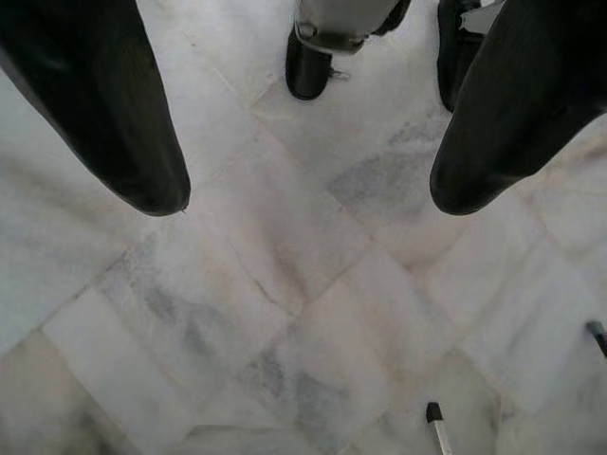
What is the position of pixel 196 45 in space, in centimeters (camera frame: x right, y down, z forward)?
(-16.7, -29.3, 59.0)

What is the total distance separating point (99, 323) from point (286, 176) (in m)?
0.405

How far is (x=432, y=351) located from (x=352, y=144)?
41.3 centimetres

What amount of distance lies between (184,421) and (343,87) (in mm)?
647

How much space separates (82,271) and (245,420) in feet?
1.275

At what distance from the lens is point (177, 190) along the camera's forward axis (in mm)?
94

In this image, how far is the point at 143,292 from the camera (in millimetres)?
638

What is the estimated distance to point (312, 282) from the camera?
0.664m

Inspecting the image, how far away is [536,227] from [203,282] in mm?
616

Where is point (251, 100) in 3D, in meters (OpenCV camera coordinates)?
(-0.084, -0.213, 0.611)

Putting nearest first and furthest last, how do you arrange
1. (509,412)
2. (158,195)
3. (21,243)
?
(158,195), (21,243), (509,412)

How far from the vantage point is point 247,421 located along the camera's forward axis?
0.689 m

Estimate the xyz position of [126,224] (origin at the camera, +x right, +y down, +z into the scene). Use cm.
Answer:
(-29.2, -1.3, 62.0)

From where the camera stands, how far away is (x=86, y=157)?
71 mm

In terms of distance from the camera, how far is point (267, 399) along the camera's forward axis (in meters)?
0.687

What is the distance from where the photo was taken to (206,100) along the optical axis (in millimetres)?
603

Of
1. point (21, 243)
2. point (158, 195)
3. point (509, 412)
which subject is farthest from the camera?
point (509, 412)

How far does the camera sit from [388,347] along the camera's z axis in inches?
27.48

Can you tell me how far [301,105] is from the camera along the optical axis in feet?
2.031

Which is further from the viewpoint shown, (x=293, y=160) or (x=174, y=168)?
(x=293, y=160)

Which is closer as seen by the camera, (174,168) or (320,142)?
(174,168)

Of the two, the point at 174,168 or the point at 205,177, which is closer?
the point at 174,168

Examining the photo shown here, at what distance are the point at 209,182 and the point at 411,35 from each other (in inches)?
16.17
